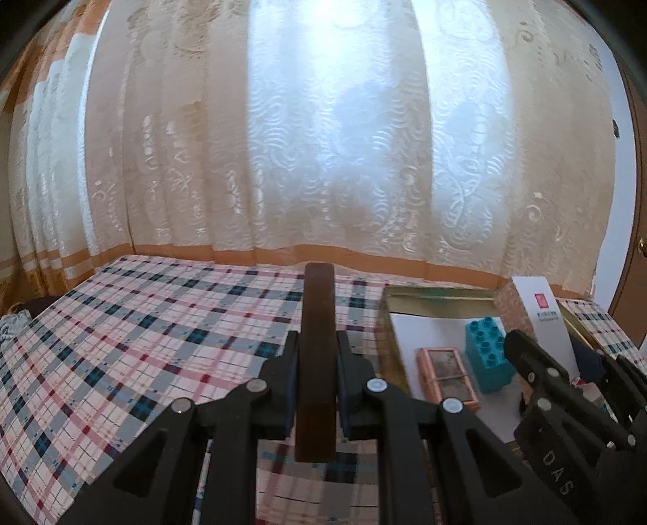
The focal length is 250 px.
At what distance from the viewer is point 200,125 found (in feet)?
1.053

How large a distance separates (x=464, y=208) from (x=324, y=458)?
14.55 inches

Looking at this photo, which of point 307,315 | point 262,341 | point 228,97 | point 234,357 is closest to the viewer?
point 307,315

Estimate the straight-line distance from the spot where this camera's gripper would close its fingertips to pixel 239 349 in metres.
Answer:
0.136

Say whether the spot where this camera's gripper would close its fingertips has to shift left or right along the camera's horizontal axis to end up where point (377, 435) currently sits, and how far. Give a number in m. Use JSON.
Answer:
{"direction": "right", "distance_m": 0.020}

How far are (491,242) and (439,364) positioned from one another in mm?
261

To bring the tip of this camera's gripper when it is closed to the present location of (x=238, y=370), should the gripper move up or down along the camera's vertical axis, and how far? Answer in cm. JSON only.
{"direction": "down", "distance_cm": 5.2}

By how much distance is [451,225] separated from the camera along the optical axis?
1.107ft

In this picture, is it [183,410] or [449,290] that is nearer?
[183,410]

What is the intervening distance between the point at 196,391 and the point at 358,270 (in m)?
0.301

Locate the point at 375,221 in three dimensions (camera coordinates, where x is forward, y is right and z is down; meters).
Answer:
(0.361, 0.089, -0.083)

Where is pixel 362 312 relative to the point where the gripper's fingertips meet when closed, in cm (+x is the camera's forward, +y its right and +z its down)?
(17.8, 5.8, 1.1)

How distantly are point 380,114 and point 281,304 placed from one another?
29.5 centimetres

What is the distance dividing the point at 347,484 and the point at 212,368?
0.158 metres

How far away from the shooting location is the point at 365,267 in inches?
15.67

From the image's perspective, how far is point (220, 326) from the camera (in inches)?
10.62

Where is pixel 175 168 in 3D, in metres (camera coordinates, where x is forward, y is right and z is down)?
(0.358, -0.251, -0.193)

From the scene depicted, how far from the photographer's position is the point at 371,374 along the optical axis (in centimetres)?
8.7

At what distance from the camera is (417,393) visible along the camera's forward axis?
0.180 metres

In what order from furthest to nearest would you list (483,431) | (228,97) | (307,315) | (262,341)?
(228,97) > (262,341) > (307,315) > (483,431)

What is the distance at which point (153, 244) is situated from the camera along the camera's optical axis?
0.438 meters

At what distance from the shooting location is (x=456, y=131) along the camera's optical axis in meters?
0.269

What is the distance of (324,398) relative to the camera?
0.302 feet

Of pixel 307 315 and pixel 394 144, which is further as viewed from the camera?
pixel 394 144

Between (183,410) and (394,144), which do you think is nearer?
(183,410)

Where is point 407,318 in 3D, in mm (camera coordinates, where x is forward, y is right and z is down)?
(271, 106, 49)

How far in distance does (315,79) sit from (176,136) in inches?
9.91
